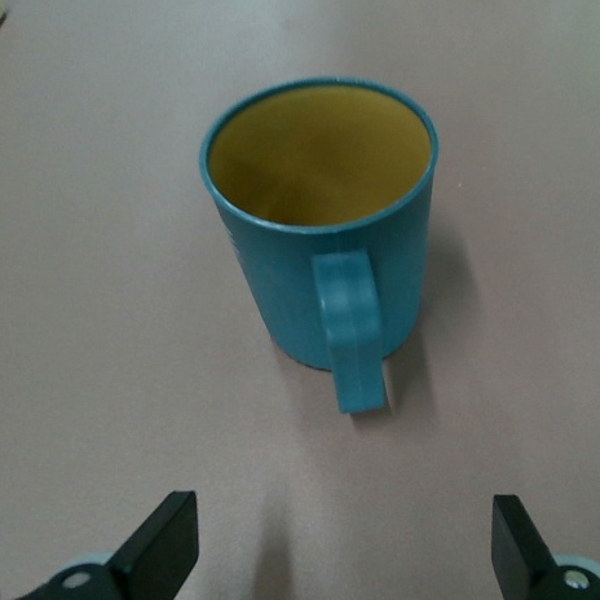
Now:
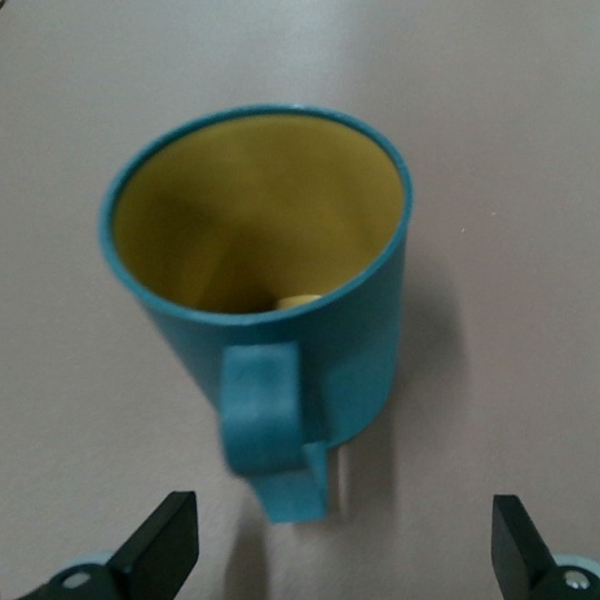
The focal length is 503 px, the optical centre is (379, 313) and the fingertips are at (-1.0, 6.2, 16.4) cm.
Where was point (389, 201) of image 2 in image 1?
[415, 149]
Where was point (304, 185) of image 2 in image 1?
[339, 145]
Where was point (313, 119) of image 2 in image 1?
[347, 88]
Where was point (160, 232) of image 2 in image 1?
[235, 186]
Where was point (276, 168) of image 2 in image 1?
[317, 132]
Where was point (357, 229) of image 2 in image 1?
[383, 178]
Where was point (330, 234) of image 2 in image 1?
[358, 187]
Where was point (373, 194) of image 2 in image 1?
[399, 144]
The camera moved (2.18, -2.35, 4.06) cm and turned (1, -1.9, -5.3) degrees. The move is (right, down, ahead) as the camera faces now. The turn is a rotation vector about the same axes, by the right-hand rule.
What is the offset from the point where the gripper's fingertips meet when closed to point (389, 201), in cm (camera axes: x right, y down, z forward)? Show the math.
Same point in image 1: (415, 149)
Lens distortion: small
With the camera's turn undone = (415, 149) rotated by (-1, 1.9, 5.3) degrees = (446, 163)
Parallax in x = 446 - 389 = 57 px
Pixels from centre = 446 - 379 = 67 px
Depth = (focal length · move right - pixels from centre · move ahead) / parallax = (503 · 2.18 - 67 · 4.06) / 57 = (1096.54 - 272.02) / 57 = 824.52 / 57 = 14.5 cm
Right of the camera = (x - centre x) · depth / focal length = (389 - 379) · 14.5 / 503 = 0.3 cm
Down from the camera = (y - centre y) · depth / focal length = (201 - 313) · 14.5 / 503 = -3.2 cm
From the fingertips = (right, down, depth) - fingertips = (0.3, -3.2, 14.5) - (-1.0, 6.2, 16.4) = (1.3, -9.4, -1.9) cm
If I closed now, would that point be between the fingertips? no
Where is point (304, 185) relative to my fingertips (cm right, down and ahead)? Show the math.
Same point in image 1: (339, 145)
Lens distortion: small
With the camera's turn undone = (339, 145) rotated by (-1, 1.9, 5.3) degrees = (371, 153)
Parallax in x = 371 - 304 = 67 px
Pixels from centre = 371 - 379 = -8 px
Depth = (focal length · move right - pixels from centre · move ahead) / parallax = (503 · 2.18 - (-8) · 4.06) / 67 = (1096.54 - (-32.48)) / 67 = 1129.02 / 67 = 16.9 cm
Right of the camera = (x - centre x) · depth / focal length = (304 - 379) · 16.9 / 503 = -2.5 cm
Down from the camera = (y - centre y) · depth / focal length = (185 - 313) · 16.9 / 503 = -4.3 cm
From the fingertips = (right, down, depth) - fingertips = (-2.5, -4.3, 16.9) - (-1.0, 6.2, 16.4) = (-1.5, -10.5, 0.5) cm
If I closed now, would that point be between the fingertips? no
